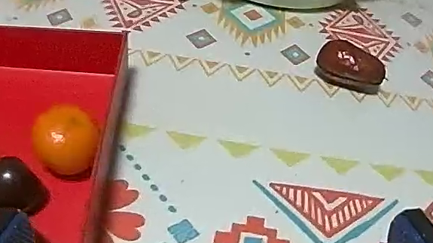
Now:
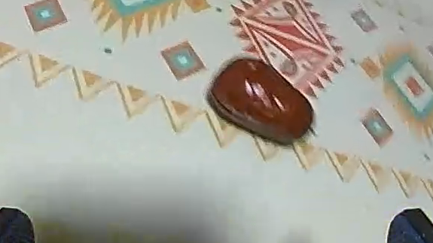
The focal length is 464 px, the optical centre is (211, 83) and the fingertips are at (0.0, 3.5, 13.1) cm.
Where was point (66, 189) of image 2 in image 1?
[239, 125]
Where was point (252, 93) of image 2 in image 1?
[343, 58]
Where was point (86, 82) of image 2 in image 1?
[238, 71]
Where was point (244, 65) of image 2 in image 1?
[334, 43]
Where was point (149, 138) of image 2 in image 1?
[284, 96]
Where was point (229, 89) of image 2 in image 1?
[328, 60]
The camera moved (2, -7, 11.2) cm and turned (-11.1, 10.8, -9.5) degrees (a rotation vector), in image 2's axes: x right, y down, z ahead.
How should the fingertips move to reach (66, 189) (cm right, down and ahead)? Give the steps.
In image 1: (239, 125)
Lens distortion: large, but it has little effect on this depth
Corrected for the turn = (239, 125) rotated by (11.1, -10.8, 9.5) degrees = (151, 32)
Shift in y = 32 − 189 = -157 px
Pixels from centre = 32 − 83 = -51 px
Depth = (focal length × move down − pixels from centre × move ahead) / shift = (464 × (-7) − (-51) × 11.2) / (-157) = (-3248 − (-571.2)) / (-157) = -2676.8 / (-157) = 17.0 cm
Right of the camera ≈ -5.7 cm
Down from the camera ≈ 4.1 cm
Offset = (right, down, depth) − fingertips = (-5.7, 4.1, 17.0) − (0.0, 3.5, 13.1) = (-5.7, 0.6, 3.9) cm
Between the fingers? no
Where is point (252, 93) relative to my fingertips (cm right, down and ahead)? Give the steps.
In image 1: (343, 58)
Lens distortion: small
Corrected for the turn = (343, 58) rotated by (11.1, -10.8, 9.5) degrees = (264, -16)
Shift in y = -16 − 93 = -109 px
Pixels from centre = -16 − 83 = -99 px
Depth = (focal length × move down − pixels from centre × move ahead) / shift = (464 × (-7) − (-99) × 11.2) / (-109) = (-3248 − (-1108.8)) / (-109) = -2139.2 / (-109) = 19.6 cm
Right of the camera = (x − centre x) × depth / focal length = (252 − 211) × 19.6 / 464 = 1.7 cm
Down from the camera = (y − centre y) × depth / focal length = (93 − 83) × 19.6 / 464 = 0.4 cm
Offset = (right, down, depth) − fingertips = (1.7, 0.4, 19.6) − (0.0, 3.5, 13.1) = (1.7, -3.1, 6.5) cm
Between the fingers? no
